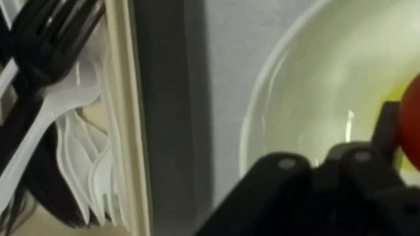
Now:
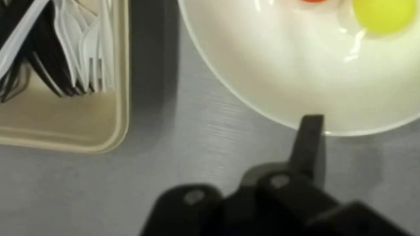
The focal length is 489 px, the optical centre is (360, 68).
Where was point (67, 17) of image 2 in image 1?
[73, 143]
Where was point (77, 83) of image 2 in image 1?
[90, 220]
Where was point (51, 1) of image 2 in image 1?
[53, 124]
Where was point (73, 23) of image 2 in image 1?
[80, 152]
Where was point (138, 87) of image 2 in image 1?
[166, 212]
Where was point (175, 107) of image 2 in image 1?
out of view
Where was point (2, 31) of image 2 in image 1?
out of view
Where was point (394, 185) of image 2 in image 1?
out of view
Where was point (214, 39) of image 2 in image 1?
hidden
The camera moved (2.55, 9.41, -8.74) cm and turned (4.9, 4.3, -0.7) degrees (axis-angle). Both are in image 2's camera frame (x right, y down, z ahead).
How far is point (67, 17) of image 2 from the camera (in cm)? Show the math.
Match in image 1: (73, 143)
Lens distortion: small
With the camera's turn undone = (73, 143) rotated by (-4.9, -4.3, 0.7) degrees = (14, 187)
Disparity in y = 187 - 17 = 170 px
Pixels from centre = 187 - 68 = 119 px
Depth = (focal length · move down - pixels from centre · move ahead) / disparity = (489 · 9.41 - 119 · (-8.74)) / 170 = (4601.49 - (-1040.06)) / 170 = 5641.55 / 170 = 33.2 cm
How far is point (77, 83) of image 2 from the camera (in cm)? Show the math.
Match in image 1: (90, 220)
Lens distortion: small
With the camera's turn undone = (90, 220) rotated by (-4.9, -4.3, 0.7) degrees = (28, 272)
Disparity in y = 272 - 83 = 189 px
Pixels from centre = 272 - 68 = 204 px
Depth = (focal length · move down - pixels from centre · move ahead) / disparity = (489 · 9.41 - 204 · (-8.74)) / 189 = (4601.49 - (-1782.96)) / 189 = 6384.45 / 189 = 33.8 cm
